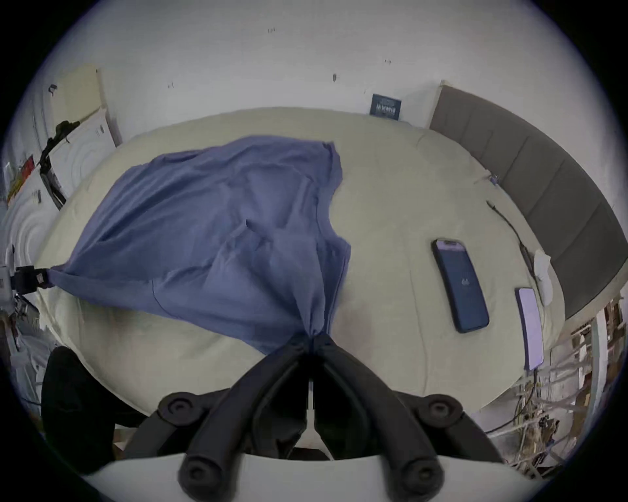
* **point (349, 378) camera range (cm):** 6
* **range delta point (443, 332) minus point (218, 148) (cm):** -14
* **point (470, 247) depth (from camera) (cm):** 26
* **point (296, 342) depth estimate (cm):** 9
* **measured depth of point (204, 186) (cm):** 29
